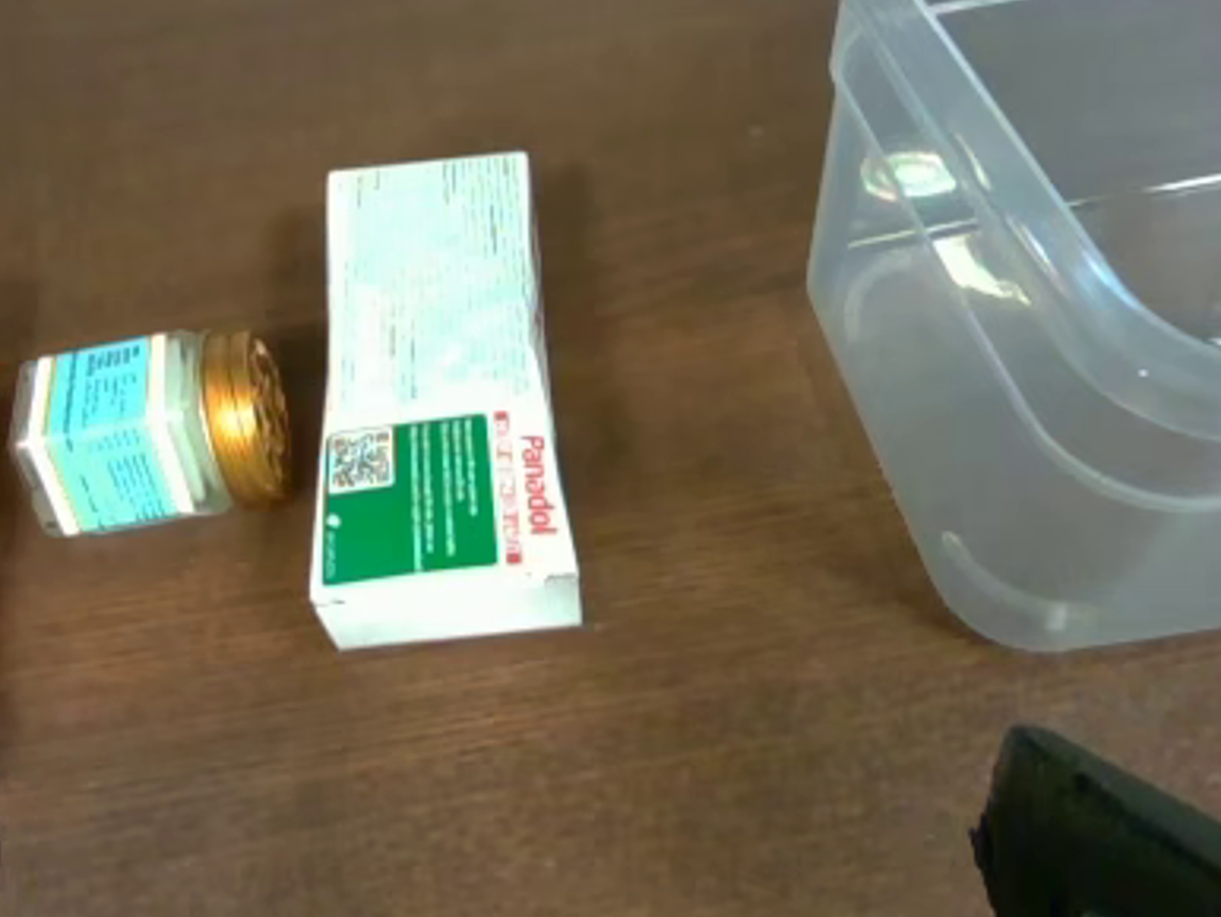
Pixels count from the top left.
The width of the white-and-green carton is 4.6 centimeters.
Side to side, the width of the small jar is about 4.0 centimeters.
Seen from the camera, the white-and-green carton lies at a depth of 19.8 centimeters.
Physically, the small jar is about 5.6 centimeters in length.
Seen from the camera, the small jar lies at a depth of 21.2 centimeters.
